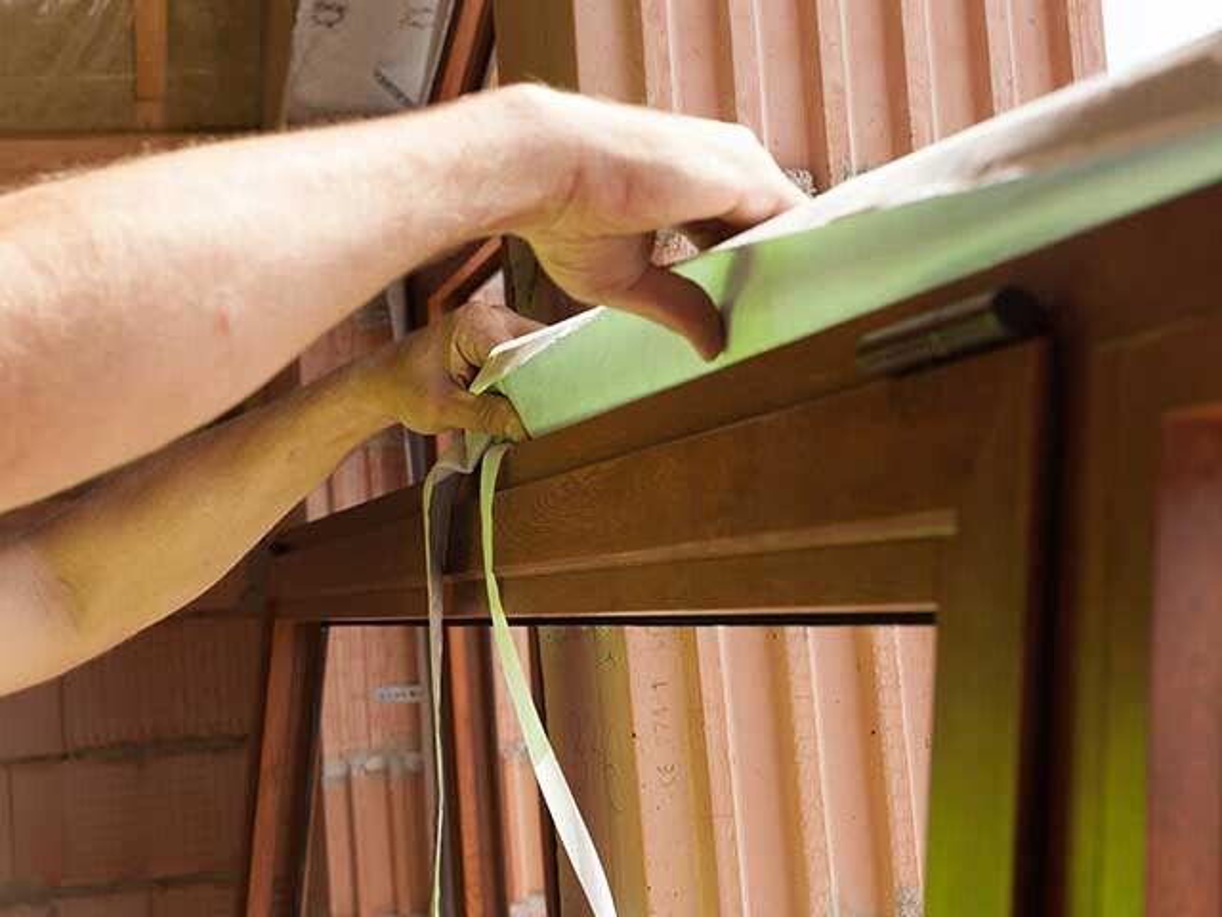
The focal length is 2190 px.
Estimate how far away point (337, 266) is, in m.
1.17
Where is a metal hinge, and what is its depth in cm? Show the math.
Pixel: (951, 331)
Edges: (858, 360), (1039, 306)
Size in pixels = √((1039 − 858)² + (360 − 306)²) = 189 px
Physical size ≈ 8.5 cm
Distance from the camera = focal length × physical size / size in pixels = 2190 × 8.5 / 189 = 98.5 cm
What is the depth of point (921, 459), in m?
1.00
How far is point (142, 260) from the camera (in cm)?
112.0
